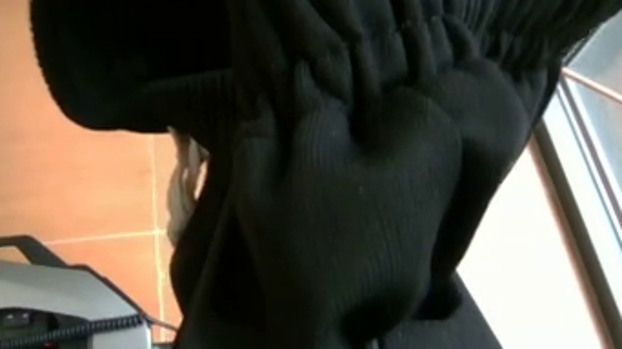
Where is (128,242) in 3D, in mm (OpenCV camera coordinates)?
(-397, 149, 1251)

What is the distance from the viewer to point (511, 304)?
1311mm

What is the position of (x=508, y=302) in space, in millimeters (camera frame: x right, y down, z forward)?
(425, 278, 1312)

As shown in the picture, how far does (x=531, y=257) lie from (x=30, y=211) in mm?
1124

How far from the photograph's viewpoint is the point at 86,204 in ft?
4.181

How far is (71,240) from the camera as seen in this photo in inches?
48.74

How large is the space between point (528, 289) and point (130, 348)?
0.862 m

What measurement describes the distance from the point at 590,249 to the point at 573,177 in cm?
17.8

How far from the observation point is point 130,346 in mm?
942

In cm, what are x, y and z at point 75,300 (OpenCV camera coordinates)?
(-39.9, 21.5, 96.9)

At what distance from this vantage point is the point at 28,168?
4.238ft

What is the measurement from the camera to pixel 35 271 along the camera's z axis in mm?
986

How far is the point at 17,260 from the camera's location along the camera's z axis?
103.2 centimetres

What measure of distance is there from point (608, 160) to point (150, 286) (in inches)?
43.96

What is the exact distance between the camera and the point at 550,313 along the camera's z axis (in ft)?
4.305

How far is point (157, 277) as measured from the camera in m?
1.221
